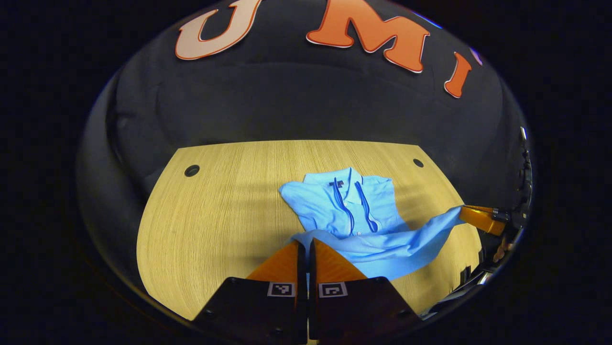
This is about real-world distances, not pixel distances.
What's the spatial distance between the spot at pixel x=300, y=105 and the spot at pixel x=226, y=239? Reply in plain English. The actual distance between the spot at pixel x=300, y=105 and the spot at pixel x=226, y=239 is close to 43.0 centimeters.
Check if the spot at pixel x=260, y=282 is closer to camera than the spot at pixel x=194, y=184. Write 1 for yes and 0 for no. 1
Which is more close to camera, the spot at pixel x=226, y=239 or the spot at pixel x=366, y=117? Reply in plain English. Of the spot at pixel x=226, y=239 and the spot at pixel x=366, y=117, the lower depth value goes to the spot at pixel x=226, y=239.
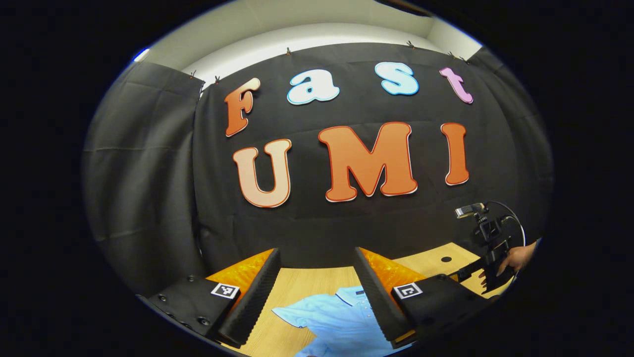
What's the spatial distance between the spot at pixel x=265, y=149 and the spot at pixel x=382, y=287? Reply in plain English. The actual distance between the spot at pixel x=265, y=149 and the spot at pixel x=382, y=287 is close to 68.9 centimeters.
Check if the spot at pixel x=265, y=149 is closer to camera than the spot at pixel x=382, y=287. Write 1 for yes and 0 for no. 0
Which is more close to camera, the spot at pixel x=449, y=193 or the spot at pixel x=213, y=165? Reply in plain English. Of the spot at pixel x=449, y=193 and the spot at pixel x=213, y=165, the lower depth value goes to the spot at pixel x=449, y=193.
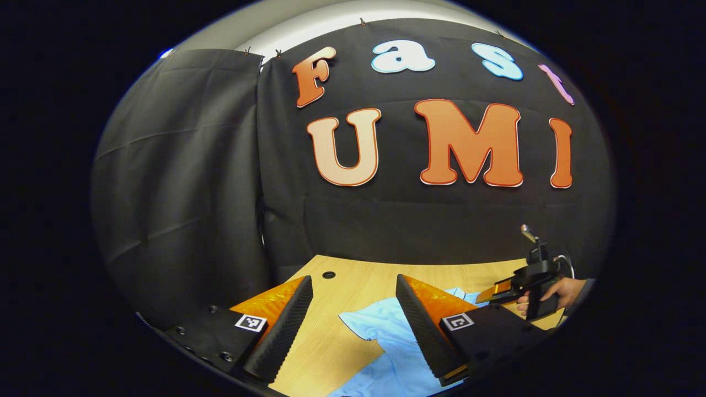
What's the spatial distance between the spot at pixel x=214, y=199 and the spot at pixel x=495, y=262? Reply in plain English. The actual distance between the spot at pixel x=214, y=199 and the spot at pixel x=495, y=262 is close to 121.1 centimeters.
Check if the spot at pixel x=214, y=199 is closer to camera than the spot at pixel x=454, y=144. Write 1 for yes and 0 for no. 0
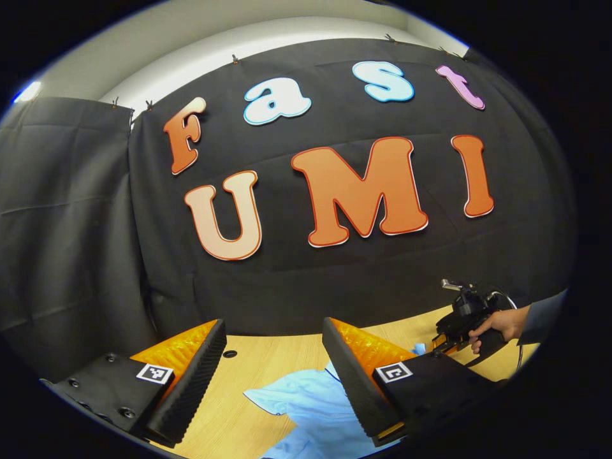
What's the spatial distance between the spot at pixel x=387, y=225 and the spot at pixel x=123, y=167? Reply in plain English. The actual distance between the spot at pixel x=387, y=225 and the spot at pixel x=123, y=167 is close to 111.2 centimeters.
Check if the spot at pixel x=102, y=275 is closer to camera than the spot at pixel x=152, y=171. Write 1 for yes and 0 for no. 1
